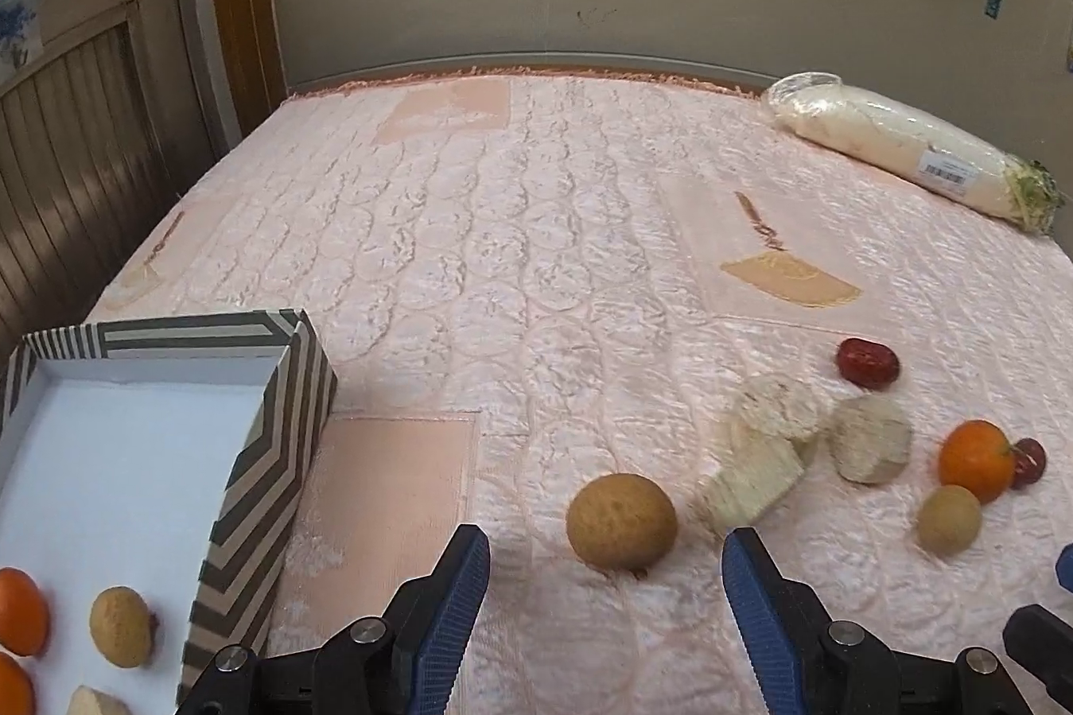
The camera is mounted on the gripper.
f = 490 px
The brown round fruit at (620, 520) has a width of 2.7 cm.
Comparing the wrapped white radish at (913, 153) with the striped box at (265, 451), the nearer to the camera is the striped box.
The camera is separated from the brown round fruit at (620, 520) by 11.7 cm.
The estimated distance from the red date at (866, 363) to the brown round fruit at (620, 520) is 12.5 cm.
